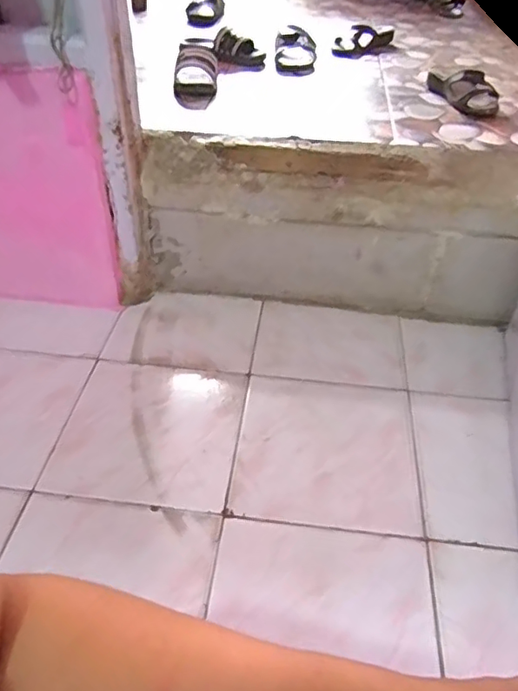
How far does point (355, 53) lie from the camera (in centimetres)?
157.0

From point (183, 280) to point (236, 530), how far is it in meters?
0.604

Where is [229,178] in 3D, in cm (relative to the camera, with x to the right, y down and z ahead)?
(-5.7, -32.5, 104.9)

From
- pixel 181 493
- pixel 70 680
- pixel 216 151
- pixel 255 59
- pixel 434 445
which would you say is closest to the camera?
pixel 70 680

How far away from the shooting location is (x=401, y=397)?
39.29 inches

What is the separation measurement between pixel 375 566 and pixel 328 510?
10.2 cm

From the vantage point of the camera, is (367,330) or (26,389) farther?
(367,330)

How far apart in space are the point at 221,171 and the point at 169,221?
0.155 m

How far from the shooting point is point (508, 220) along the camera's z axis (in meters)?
1.049

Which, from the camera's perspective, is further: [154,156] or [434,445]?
[154,156]

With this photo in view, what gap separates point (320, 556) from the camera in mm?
757

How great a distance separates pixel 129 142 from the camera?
38.97 inches

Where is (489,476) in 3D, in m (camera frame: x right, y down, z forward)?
(0.385, 0.218, 0.897)

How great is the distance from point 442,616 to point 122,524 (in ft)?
1.539

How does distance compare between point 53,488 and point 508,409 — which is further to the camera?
point 508,409

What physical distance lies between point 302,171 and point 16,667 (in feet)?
3.090

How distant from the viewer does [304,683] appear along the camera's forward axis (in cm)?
27.6

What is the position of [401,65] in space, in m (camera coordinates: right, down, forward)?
(0.396, -0.774, 1.487)

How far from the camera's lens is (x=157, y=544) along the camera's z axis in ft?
2.551

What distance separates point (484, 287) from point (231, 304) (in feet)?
1.781

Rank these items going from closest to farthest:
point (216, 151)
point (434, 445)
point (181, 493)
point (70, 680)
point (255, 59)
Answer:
1. point (70, 680)
2. point (181, 493)
3. point (434, 445)
4. point (216, 151)
5. point (255, 59)

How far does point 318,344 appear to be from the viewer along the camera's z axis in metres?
1.091

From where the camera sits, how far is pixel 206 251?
3.767 feet
